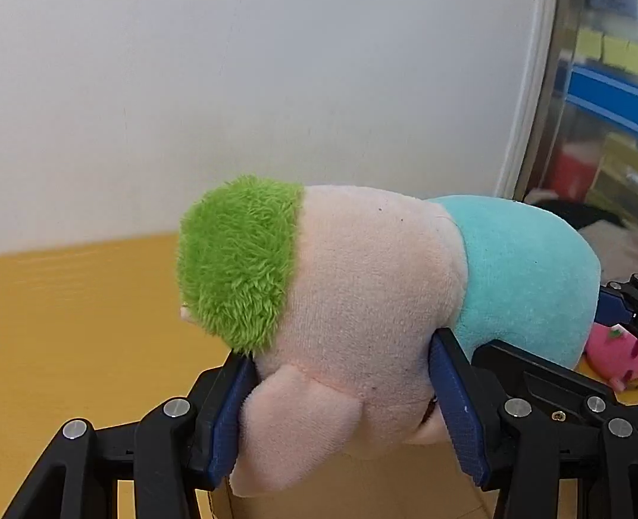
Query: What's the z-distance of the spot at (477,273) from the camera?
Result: 4.8 in
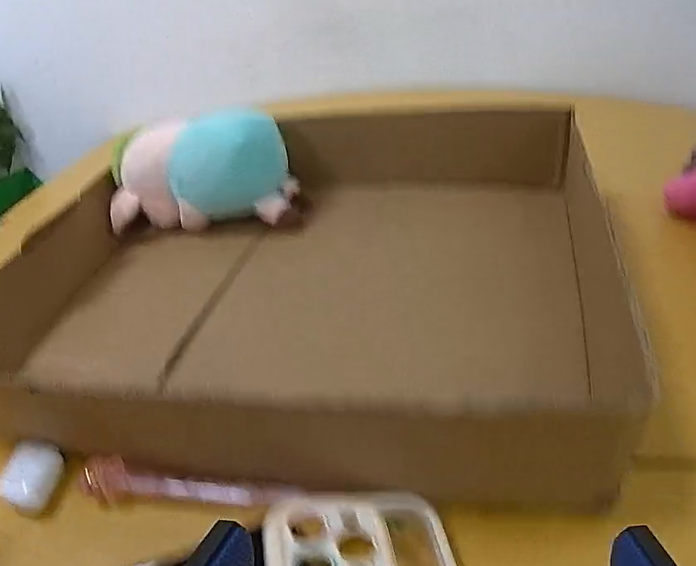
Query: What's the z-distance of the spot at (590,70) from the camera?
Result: 30.7 in
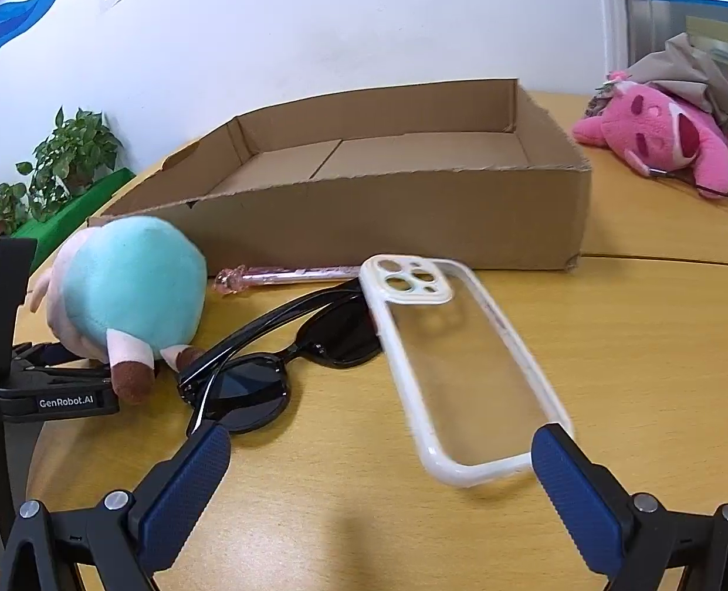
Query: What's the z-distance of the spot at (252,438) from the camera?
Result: 6.8 in
